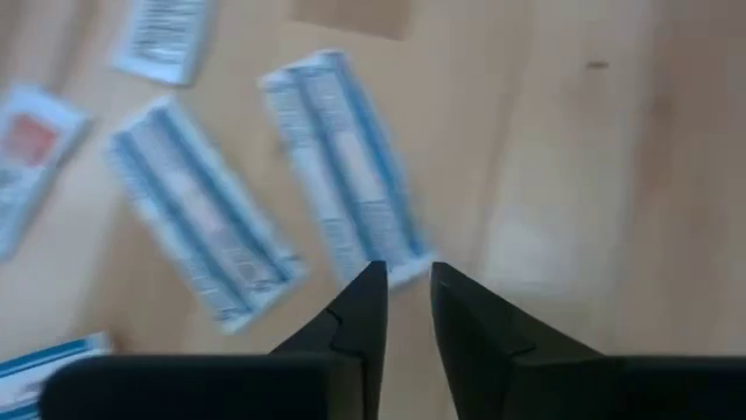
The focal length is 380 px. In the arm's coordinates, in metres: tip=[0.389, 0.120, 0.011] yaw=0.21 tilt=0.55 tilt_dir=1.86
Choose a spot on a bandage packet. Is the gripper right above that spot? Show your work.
Bandage packet: pixel (345, 167)
Going straight down, the gripper lands at: (407, 277)
Error right in the picture: about -0.021 m
Error up in the picture: about 0.039 m
Picture right, in the arm's axes = (cos(yaw), sin(yaw)) = (cos(0.21), sin(0.21)) = (0.978, 0.208)
Picture up, in the arm's axes = (-sin(yaw), cos(yaw)) = (-0.208, 0.978)
Move = error right * picture right + error up * picture up = -0.021 * (0.978, 0.208) + 0.039 * (-0.208, 0.978) = (-0.029, 0.034) m
New position = tip + move = (0.389, 0.120) + (-0.029, 0.034) = (0.360, 0.154) m
Length of the move = sqrt((-0.029)^2 + 0.034^2) = 0.045 m
Lined up (within 0.02 m)? 0.045 >= 0.02, so no
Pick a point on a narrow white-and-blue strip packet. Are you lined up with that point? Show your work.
Narrow white-and-blue strip packet: pixel (27, 369)
Going straight down, the gripper lands at: (407, 277)
Error right in the picture: about -0.128 m
Error up in the picture: about -0.031 m
Picture right, in the arm's axes = (cos(yaw), sin(yaw)) = (cos(0.21), sin(0.21)) = (0.978, 0.208)
Picture up, in the arm's axes = (-sin(yaw), cos(yaw)) = (-0.208, 0.978)
Move = error right * picture right + error up * picture up = -0.128 * (0.978, 0.208) + (-0.031) * (-0.208, 0.978) = (-0.119, -0.057) m
New position = tip + move = (0.389, 0.120) + (-0.119, -0.057) = (0.270, 0.063) m
Length of the move = sqrt((-0.119)^2 + (-0.057)^2) = 0.132 m
Lined up (within 0.02 m)? 0.132 >= 0.02, so no
